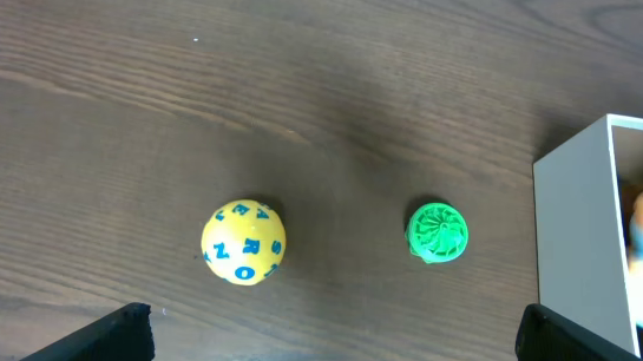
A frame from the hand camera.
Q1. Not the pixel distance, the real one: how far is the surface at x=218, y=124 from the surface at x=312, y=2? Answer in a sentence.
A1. distance from the surface at x=218, y=124 to the surface at x=312, y=2 is roughly 7.3 in

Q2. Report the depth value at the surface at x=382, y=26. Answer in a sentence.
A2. Relative to the camera, the surface at x=382, y=26 sits at a depth of 17.2 in.

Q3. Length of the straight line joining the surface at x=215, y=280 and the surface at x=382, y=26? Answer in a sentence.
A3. As the crow flies, the surface at x=215, y=280 to the surface at x=382, y=26 is 12.8 in.

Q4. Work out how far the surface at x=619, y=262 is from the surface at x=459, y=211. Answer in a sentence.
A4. Going straight from the surface at x=619, y=262 to the surface at x=459, y=211 covers 5.4 in.

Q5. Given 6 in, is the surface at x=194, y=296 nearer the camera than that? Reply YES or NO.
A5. NO

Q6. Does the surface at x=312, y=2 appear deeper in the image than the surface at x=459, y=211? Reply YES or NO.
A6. YES

